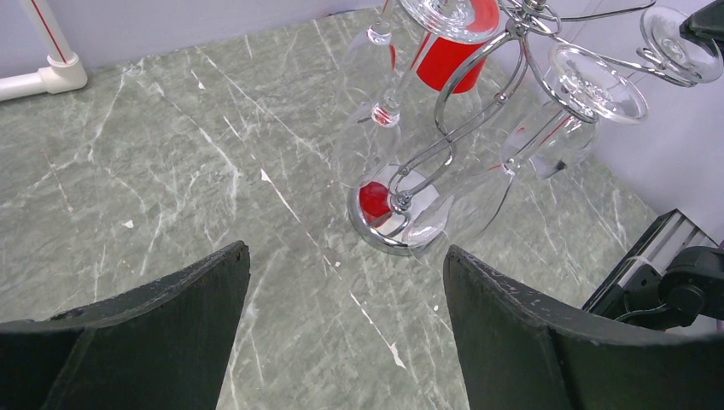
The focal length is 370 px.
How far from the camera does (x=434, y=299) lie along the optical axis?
0.49 meters

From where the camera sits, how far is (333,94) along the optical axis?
64.5 centimetres

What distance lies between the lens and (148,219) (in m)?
0.45

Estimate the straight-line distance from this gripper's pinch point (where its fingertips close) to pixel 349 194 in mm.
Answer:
396

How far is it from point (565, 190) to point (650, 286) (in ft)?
0.67

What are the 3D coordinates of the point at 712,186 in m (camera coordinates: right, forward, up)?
(0.637, 0.661, 0.038)

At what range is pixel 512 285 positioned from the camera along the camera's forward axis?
100 millimetres

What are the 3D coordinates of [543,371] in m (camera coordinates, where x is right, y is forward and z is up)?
(0.034, 0.068, -0.031)

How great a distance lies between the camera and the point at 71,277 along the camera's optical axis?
1.310 ft

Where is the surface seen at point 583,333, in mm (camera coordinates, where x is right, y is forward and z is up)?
(39, 63, -22)

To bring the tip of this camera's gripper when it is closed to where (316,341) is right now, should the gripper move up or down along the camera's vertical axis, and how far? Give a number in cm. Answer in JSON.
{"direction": "down", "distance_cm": 13.9}

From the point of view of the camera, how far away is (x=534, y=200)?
0.64 m

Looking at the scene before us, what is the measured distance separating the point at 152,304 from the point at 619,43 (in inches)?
33.54

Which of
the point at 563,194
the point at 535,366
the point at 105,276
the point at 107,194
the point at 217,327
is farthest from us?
the point at 563,194

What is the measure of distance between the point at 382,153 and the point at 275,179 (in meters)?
0.20

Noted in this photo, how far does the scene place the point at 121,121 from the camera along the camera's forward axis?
0.51 metres

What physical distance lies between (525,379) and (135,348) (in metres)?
0.08

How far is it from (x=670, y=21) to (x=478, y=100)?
0.46 metres

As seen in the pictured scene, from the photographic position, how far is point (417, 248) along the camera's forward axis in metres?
0.52

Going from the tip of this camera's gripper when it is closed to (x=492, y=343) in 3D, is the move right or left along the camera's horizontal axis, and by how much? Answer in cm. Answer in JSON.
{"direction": "right", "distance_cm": 4.0}

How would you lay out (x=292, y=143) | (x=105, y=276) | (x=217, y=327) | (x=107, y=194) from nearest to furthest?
1. (x=217, y=327)
2. (x=105, y=276)
3. (x=107, y=194)
4. (x=292, y=143)

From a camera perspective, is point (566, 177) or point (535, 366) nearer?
point (535, 366)

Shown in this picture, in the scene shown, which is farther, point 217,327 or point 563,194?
point 563,194

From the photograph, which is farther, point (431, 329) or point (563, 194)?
point (563, 194)

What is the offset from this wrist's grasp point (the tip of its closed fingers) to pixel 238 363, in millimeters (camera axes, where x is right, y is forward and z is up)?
(-127, 249, -152)

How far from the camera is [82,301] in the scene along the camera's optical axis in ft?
1.28

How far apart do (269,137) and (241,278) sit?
45.3 cm
